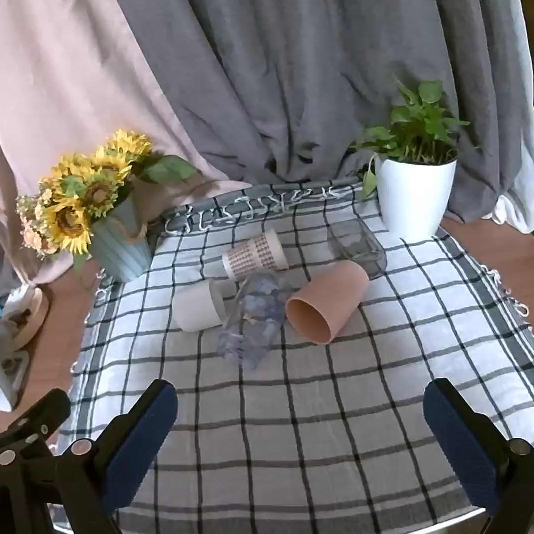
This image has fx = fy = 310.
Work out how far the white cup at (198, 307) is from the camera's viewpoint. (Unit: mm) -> I'd say 405 mm.
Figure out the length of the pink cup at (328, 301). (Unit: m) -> That's around 0.122 m.
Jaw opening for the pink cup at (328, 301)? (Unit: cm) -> Around 6.8 cm across.
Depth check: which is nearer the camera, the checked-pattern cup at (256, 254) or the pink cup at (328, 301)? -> The pink cup, by the look of it.
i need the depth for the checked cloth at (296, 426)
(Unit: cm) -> It's 32.9 cm away.
